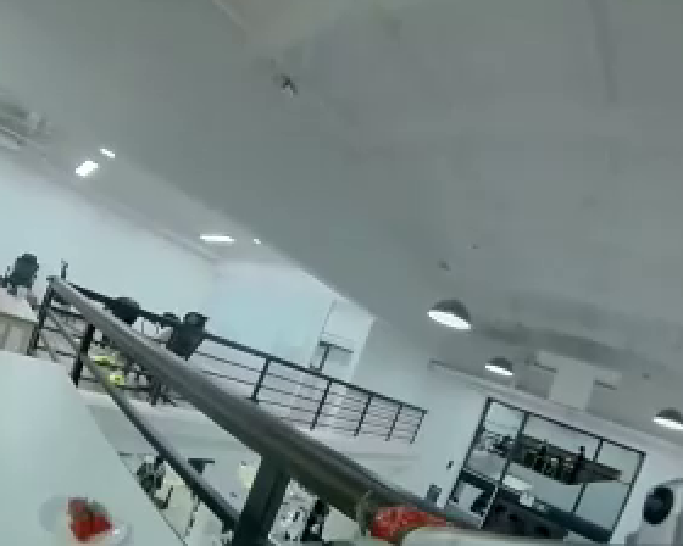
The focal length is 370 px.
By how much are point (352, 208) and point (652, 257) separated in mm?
3592

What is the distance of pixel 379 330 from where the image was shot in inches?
242.35

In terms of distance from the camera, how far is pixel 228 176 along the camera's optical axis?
359.4 cm

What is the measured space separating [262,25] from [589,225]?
3770mm

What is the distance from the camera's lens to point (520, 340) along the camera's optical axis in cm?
675.4

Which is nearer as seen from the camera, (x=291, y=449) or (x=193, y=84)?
(x=291, y=449)

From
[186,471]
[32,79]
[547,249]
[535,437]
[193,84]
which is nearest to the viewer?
[186,471]

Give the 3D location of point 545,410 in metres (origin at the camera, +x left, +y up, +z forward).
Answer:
(-4.123, -2.572, 6.447)

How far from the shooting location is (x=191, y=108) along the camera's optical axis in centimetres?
315.3

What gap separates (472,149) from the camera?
11.964 ft

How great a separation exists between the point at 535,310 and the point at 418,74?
182.77 inches

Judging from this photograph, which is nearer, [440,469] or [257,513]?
[257,513]

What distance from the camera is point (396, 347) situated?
6.538 m

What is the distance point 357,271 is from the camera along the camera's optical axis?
521.2 centimetres

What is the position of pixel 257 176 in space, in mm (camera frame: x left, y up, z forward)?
(853, 1013, 3808)

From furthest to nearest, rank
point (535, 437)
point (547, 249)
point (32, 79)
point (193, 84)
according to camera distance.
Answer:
point (535, 437), point (547, 249), point (193, 84), point (32, 79)

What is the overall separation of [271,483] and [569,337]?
7.204m

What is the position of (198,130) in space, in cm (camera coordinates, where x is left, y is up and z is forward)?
(127.3, 134.7, 326.3)

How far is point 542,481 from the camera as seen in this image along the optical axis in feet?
19.714

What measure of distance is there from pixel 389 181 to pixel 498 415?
5.235m

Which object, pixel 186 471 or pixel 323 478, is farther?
pixel 186 471

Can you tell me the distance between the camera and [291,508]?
4.952m

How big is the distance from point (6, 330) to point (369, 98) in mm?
3507
